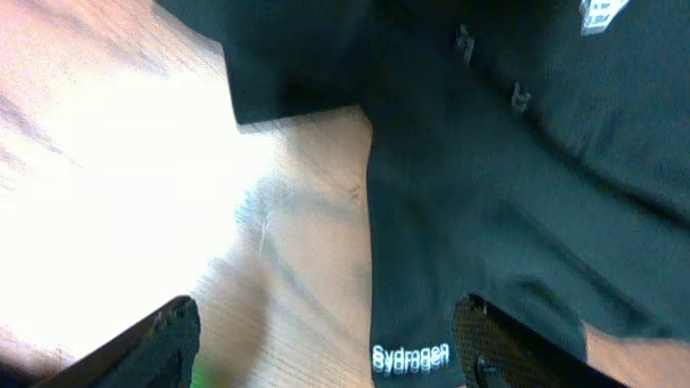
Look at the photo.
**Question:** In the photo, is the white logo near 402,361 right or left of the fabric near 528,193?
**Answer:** Left.

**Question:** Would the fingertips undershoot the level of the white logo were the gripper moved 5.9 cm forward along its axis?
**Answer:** Yep.

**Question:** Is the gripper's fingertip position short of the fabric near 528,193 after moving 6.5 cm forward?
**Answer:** Yep.

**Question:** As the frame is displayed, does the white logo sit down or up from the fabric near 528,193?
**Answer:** Down.

